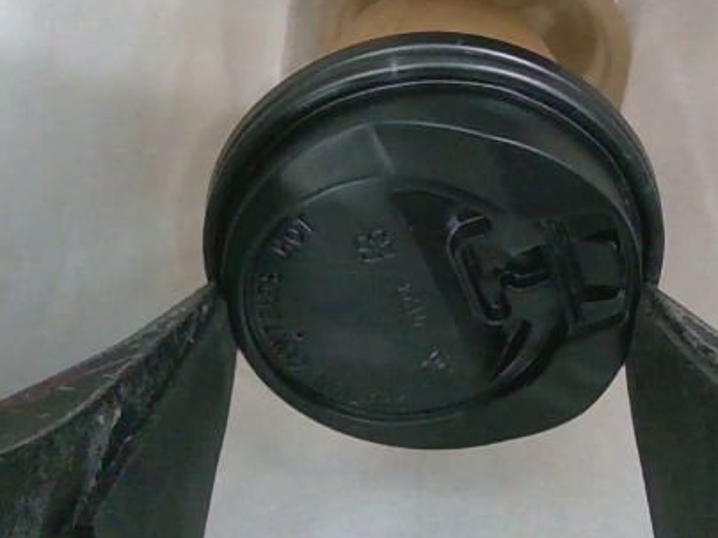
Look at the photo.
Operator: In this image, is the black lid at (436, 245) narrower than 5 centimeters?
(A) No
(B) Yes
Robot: (A)
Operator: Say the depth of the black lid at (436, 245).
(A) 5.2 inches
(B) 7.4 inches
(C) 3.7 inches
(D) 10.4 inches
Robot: (A)
